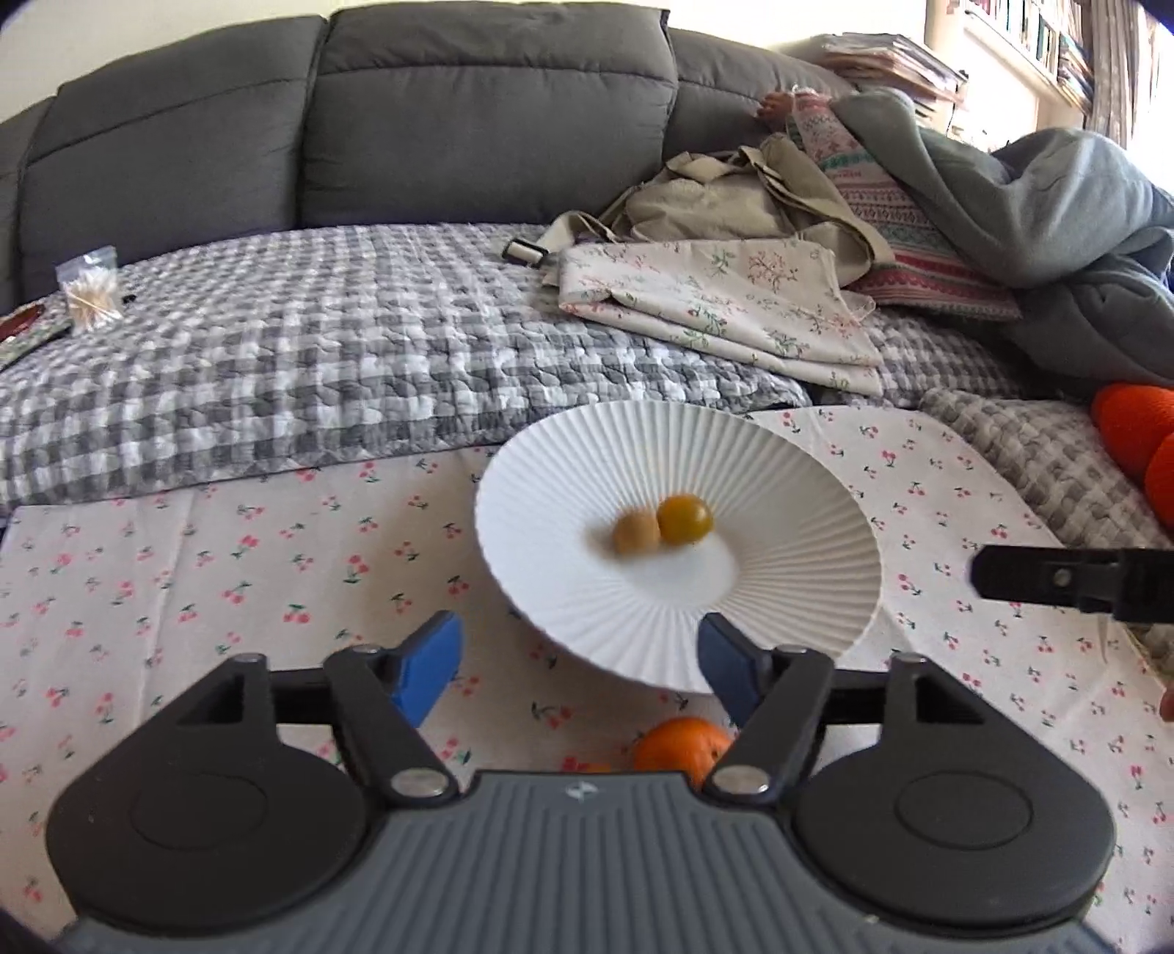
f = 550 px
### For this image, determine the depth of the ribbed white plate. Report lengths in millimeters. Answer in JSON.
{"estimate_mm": 309}

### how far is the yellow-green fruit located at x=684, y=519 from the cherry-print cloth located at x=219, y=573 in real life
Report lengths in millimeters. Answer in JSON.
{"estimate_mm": 265}

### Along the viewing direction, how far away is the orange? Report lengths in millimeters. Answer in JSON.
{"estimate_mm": 183}

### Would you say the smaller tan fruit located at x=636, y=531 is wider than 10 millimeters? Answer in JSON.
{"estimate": true}

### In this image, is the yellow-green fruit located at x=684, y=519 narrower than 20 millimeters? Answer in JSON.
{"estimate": false}

